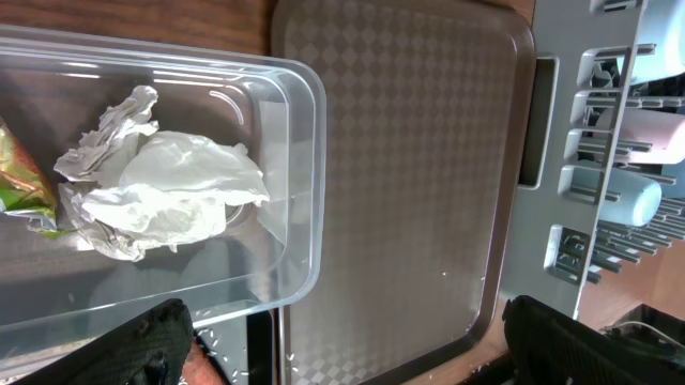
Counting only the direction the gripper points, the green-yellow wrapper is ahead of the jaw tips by 7.9 centimetres.
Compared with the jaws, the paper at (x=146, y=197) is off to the left.
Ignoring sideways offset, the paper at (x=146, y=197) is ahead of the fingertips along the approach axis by 8.8 centimetres.
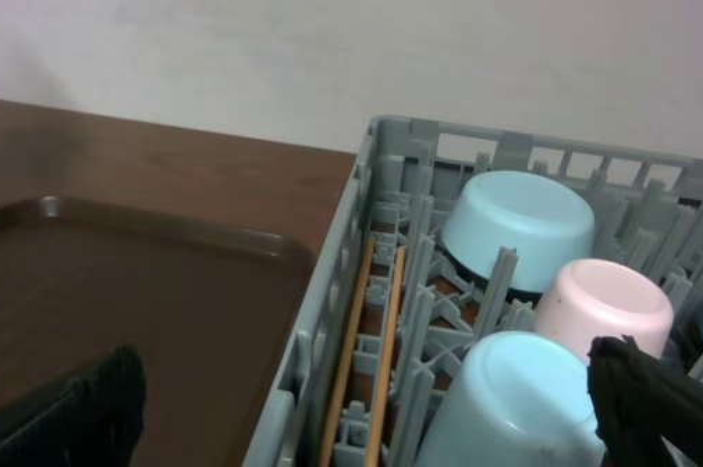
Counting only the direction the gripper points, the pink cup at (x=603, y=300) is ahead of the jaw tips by 11.4 centimetres.
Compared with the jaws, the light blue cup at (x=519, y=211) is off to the right.
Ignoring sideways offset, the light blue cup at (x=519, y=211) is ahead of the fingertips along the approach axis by 22.3 centimetres.
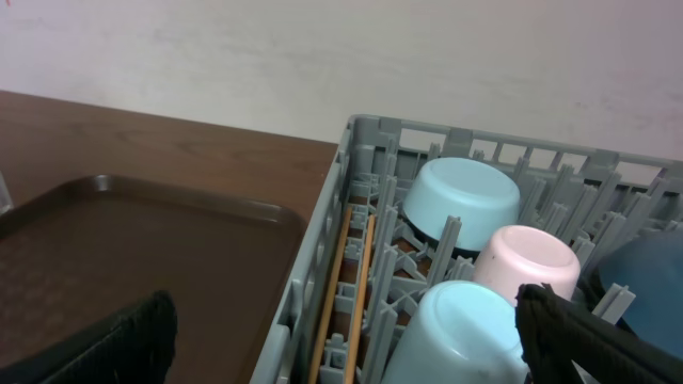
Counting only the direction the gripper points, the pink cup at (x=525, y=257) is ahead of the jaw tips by 11.4 centimetres.
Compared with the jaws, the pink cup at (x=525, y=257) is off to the right.
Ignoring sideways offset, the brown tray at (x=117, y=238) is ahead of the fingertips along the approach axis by 22.5 centimetres.
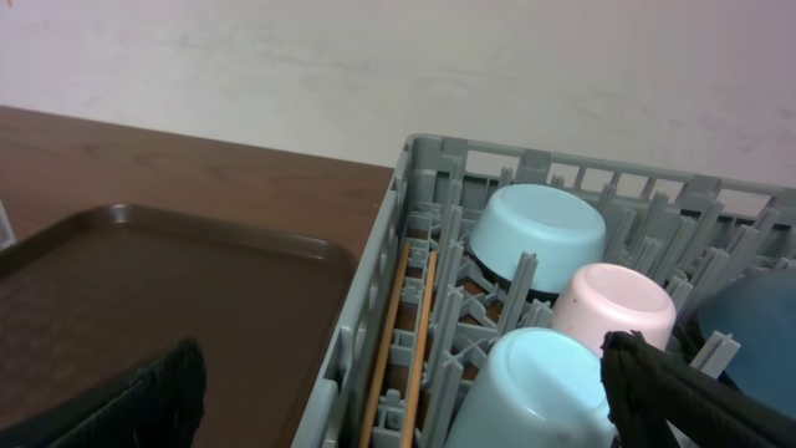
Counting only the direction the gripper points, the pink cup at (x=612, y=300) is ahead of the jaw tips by 11.5 centimetres.
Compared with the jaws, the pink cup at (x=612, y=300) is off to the right.
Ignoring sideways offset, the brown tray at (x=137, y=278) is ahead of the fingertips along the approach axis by 22.6 centimetres.
